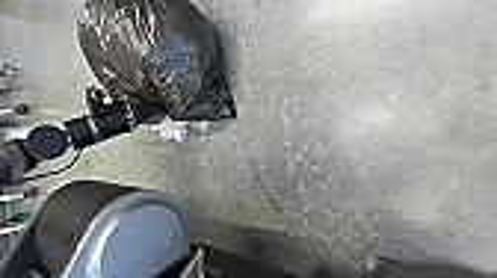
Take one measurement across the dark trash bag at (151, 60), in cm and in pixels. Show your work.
True size ≈ 25.4 cm
Endpoints: (87, 60), (217, 60)
Size in pixels = 217 - 87 = 130 px
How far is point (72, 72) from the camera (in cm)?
107.8
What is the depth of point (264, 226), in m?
0.535
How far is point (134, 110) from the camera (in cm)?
55.0
